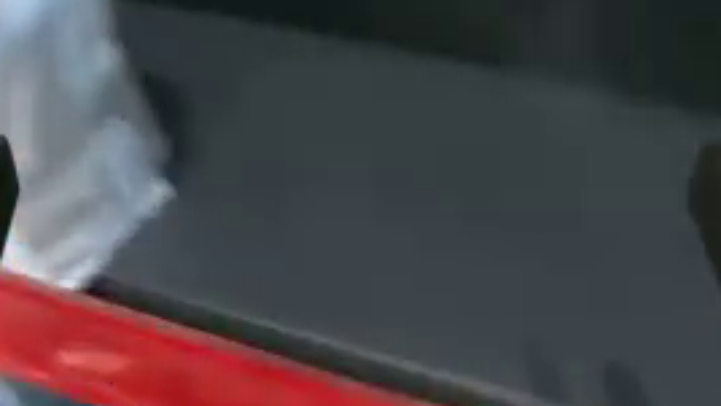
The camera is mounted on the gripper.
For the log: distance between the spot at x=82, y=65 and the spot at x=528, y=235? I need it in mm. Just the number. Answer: 150
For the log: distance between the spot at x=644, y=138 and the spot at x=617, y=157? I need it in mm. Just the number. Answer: 13
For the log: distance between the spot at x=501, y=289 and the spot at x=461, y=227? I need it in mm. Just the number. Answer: 27
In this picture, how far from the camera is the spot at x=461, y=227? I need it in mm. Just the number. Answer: 296
